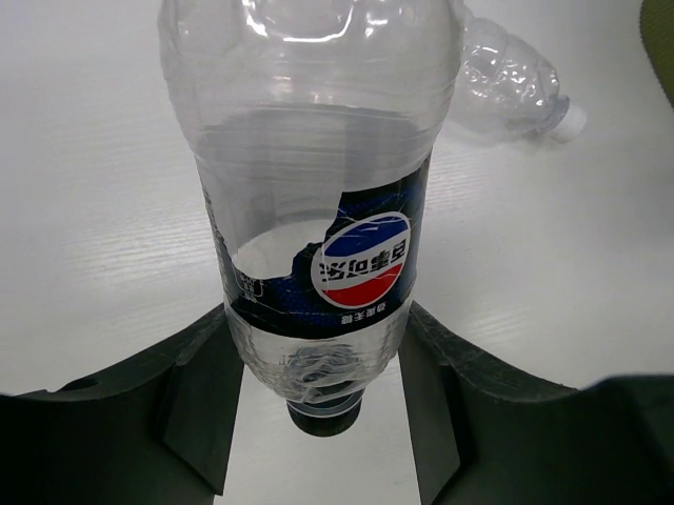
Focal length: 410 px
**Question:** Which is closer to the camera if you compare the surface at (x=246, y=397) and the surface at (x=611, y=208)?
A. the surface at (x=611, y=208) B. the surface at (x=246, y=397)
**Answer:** B. the surface at (x=246, y=397)

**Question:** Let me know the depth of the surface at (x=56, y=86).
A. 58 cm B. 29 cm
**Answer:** B. 29 cm

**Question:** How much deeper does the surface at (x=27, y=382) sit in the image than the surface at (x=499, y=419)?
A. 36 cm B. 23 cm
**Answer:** B. 23 cm

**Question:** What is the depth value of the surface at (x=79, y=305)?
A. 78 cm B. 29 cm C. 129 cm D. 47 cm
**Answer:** B. 29 cm

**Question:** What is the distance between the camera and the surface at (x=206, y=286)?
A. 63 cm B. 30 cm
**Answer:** B. 30 cm

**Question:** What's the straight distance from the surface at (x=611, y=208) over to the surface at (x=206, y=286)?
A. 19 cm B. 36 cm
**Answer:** B. 36 cm

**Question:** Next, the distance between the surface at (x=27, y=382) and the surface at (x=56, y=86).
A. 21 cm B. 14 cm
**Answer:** A. 21 cm

